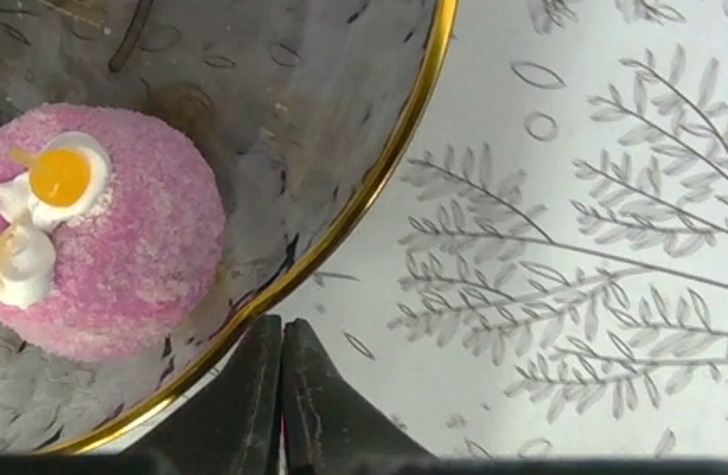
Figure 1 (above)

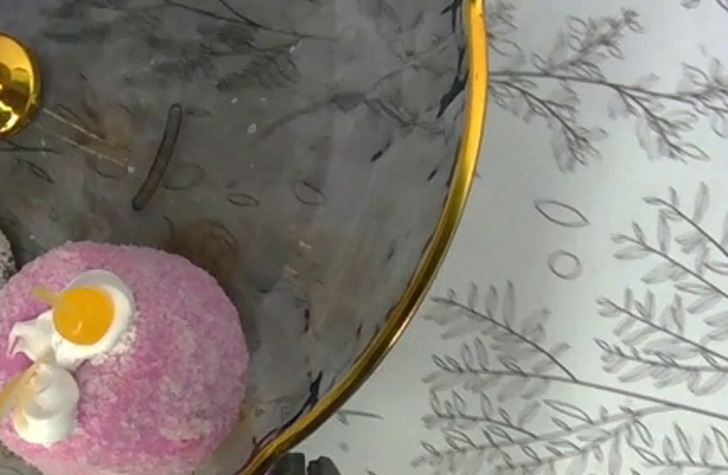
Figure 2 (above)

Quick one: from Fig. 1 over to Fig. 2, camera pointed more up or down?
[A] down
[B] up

B

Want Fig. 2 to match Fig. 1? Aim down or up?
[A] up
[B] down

B

